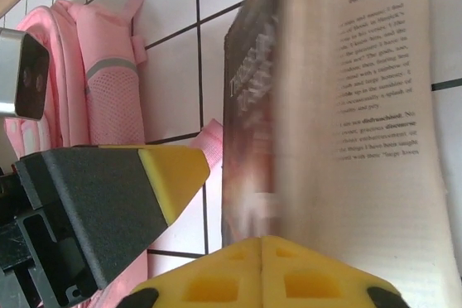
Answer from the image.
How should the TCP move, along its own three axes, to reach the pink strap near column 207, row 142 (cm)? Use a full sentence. The TCP reaches the pink strap near column 207, row 142 after a tool-frame translation of 4.1 centimeters to the left, 5.3 centimeters down and 16.7 centimeters forward.
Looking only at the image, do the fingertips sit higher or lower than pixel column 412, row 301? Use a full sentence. The fingertips are higher in the image.
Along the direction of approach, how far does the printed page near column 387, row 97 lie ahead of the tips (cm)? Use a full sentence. Along the gripper's pointing direction, the printed page near column 387, row 97 lies ahead of the fingertips by 11.3 centimeters.
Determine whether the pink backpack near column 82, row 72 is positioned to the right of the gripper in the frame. Nope
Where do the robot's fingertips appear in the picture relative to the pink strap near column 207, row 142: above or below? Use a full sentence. In the picture, the robot's fingertips are below the pink strap near column 207, row 142.
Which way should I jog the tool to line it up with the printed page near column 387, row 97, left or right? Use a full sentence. Relative to the end effector, the printed page near column 387, row 97 falls on the right.
